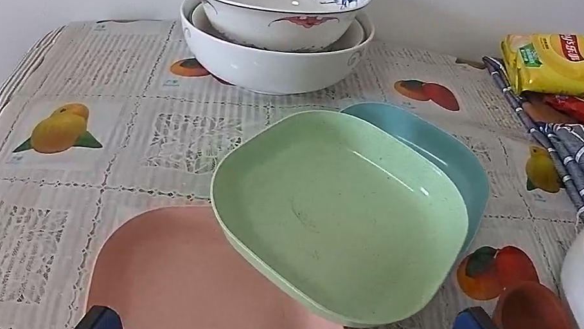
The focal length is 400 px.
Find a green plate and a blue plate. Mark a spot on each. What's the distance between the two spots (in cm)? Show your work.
Green plate: at (335, 210), depth ~ 25.5 cm
Blue plate: at (428, 140), depth ~ 33.3 cm
Difference in the image plane ~ 11.1 cm
Depth difference = 33.3 - 25.5 = 7.8 cm
Total distance = sqrt(difference in the image plane**2 + depth difference**2) = sqrt(11.1**2 + 7.8**2) = 13.6 cm
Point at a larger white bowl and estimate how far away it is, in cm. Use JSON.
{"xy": [275, 73], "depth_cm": 32.8}
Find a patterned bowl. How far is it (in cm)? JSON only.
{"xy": [286, 15], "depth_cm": 30.0}
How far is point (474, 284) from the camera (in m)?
0.27
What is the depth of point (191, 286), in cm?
23.4
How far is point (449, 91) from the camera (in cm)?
44.5
